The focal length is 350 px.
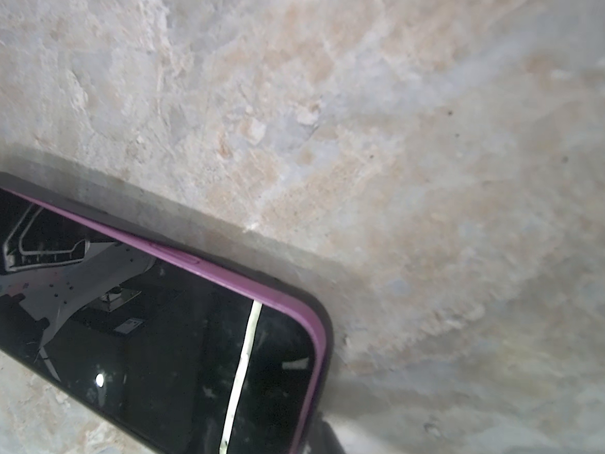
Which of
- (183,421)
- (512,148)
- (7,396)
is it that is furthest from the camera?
(7,396)

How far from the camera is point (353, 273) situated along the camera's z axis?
0.343ft

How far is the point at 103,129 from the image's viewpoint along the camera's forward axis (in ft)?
0.40

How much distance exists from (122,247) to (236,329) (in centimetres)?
4.6

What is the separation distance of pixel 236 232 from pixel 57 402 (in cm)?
12.0

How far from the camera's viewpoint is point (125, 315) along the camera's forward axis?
113 millimetres

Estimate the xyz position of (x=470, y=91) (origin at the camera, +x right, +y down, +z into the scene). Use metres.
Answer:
(0.041, -0.031, 0.093)

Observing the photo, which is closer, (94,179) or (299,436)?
(299,436)

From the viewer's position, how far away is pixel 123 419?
0.12m

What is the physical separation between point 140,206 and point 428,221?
0.314 feet

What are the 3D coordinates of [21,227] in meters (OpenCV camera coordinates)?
(-0.106, 0.000, 0.119)

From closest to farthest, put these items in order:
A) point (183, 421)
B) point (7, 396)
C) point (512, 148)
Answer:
point (512, 148) < point (183, 421) < point (7, 396)

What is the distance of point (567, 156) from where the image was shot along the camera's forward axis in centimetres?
8.9

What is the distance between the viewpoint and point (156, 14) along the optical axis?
112 millimetres

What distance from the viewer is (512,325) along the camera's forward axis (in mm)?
96

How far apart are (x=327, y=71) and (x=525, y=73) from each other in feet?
0.15

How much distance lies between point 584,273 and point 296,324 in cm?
7.1

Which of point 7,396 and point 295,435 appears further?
point 7,396

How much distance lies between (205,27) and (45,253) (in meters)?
0.09

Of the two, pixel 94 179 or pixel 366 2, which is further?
pixel 94 179

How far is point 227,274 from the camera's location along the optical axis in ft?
0.34

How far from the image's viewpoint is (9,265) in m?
0.12

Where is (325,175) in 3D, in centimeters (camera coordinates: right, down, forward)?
(0.6, -1.4, 10.4)
